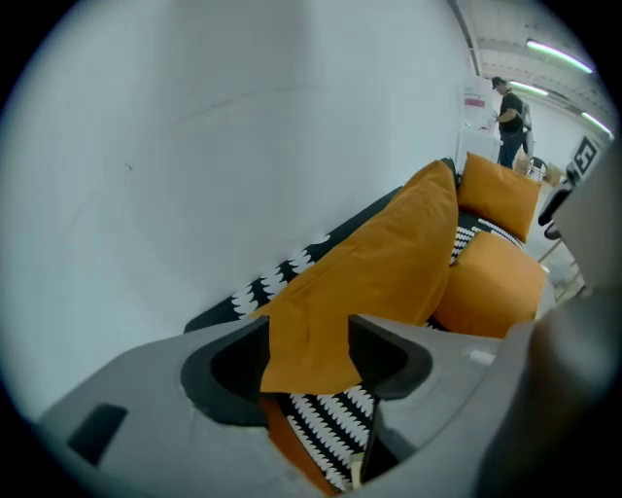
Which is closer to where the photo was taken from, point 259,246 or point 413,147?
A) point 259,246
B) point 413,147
A)
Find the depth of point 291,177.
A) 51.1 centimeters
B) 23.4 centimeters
B)
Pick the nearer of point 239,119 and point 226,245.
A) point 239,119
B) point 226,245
A)
